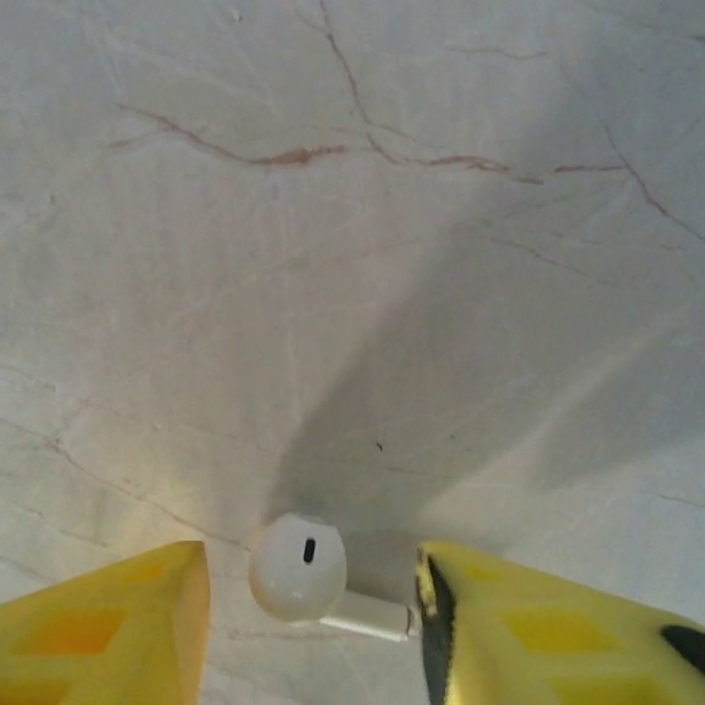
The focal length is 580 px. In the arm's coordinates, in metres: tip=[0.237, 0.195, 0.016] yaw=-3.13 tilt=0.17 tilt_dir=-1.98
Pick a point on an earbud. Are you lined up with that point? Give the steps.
Earbud: pixel (297, 564)
Spot straight below the gripper: (312, 572)
Error right in the image ≈ -0.002 m
Error up in the image ≈ 0.004 m
Image right, in the arm's axes = (cos(yaw), sin(yaw)) = (cos(-3.13), sin(-3.13)) = (-1.000, -0.012)
Image up, in the arm's axes = (-sin(yaw), cos(yaw)) = (0.012, -1.000)
Move = error right * image right + error up * image up = -0.002 * (-1.000, -0.012) + 0.004 * (0.012, -1.000) = (0.002, -0.004) m
New position = tip + move = (0.237, 0.195) + (0.002, -0.004) = (0.239, 0.191) m
Length of the move = sqrt(0.002^2 + (-0.004)^2) = 0.004 m
Lined up (within 0.02 m)? 0.004 < 0.02, so yes
